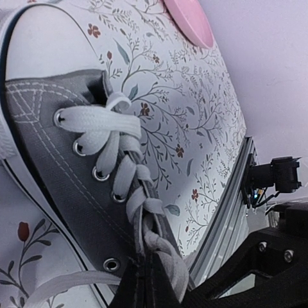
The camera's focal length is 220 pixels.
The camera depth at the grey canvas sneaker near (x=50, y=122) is 9 centimetres.
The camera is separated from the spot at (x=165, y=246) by 9 centimetres.
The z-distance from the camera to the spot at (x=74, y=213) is 10 centimetres.
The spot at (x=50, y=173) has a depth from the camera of 9 centimetres.
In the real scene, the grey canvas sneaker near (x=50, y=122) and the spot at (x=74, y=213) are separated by 4 centimetres, point to point.
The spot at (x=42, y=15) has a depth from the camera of 9 centimetres.
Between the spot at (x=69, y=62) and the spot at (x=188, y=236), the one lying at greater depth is the spot at (x=188, y=236).
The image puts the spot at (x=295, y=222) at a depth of 11 centimetres.
